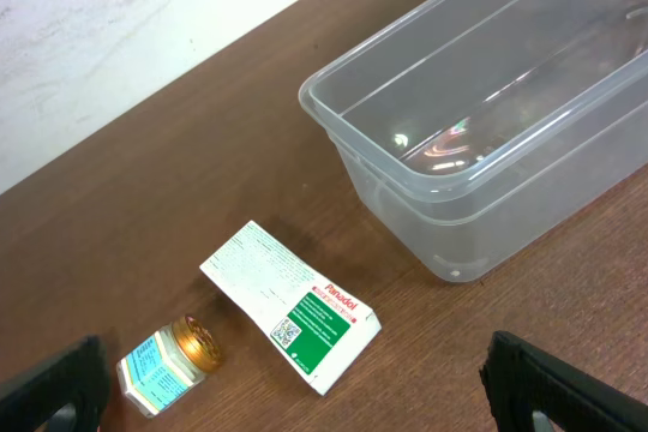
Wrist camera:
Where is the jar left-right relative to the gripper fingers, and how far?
left: 7.2 centimeters

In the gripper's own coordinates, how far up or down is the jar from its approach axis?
down: 10.0 centimeters

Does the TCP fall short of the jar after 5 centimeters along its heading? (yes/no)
yes

